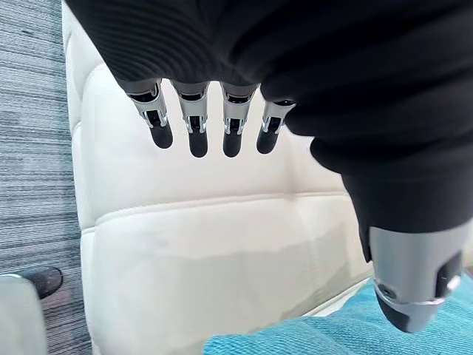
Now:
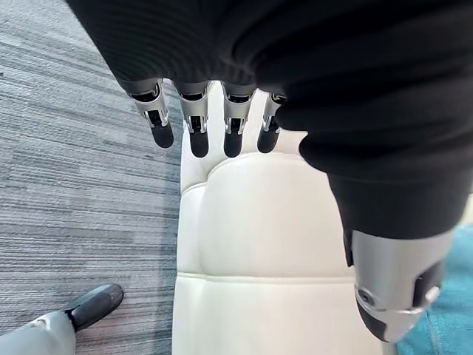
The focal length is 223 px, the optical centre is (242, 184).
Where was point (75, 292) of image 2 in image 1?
out of view
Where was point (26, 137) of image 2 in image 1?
out of view
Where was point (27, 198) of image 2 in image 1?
out of view
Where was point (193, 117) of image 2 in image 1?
on the gripper
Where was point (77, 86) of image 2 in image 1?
out of view
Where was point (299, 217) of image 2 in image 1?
hidden
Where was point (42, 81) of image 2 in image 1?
out of view
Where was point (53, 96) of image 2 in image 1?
out of view
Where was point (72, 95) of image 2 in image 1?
out of view
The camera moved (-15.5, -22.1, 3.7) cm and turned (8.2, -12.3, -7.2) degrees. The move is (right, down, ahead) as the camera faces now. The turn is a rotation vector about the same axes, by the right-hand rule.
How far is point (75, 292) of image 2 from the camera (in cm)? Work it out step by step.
Match in image 1: out of view, so can't triangulate
Depth ≈ 52.9 cm
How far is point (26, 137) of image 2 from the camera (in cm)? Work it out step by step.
Match in image 1: out of view, so can't triangulate
Depth ≈ 54.9 cm
